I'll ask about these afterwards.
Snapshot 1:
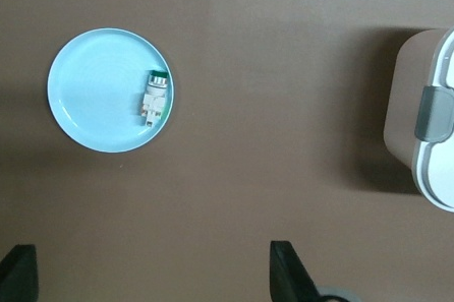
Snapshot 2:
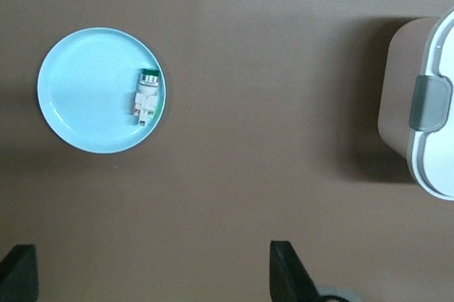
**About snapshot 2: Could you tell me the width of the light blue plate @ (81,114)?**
188 millimetres

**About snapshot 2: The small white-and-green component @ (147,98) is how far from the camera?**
554 millimetres

